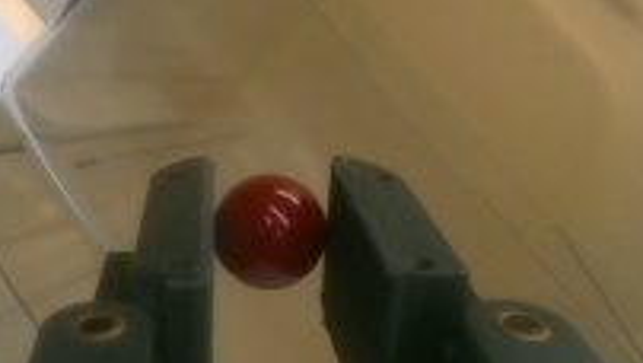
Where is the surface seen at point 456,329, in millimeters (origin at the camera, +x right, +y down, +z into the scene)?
(13, 15, 72)

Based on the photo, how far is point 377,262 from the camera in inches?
2.97

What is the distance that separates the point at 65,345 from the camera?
0.06 metres

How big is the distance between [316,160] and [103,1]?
15.1 cm

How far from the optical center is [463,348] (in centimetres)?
7.0

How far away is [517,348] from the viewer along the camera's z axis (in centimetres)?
6.7

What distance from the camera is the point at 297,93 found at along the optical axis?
274 mm

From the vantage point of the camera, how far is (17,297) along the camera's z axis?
0.14 meters

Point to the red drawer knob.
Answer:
(268,230)

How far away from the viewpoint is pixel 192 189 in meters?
0.09

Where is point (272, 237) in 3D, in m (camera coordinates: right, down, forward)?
(-0.006, 0.007, 0.087)

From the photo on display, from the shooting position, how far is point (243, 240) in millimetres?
87
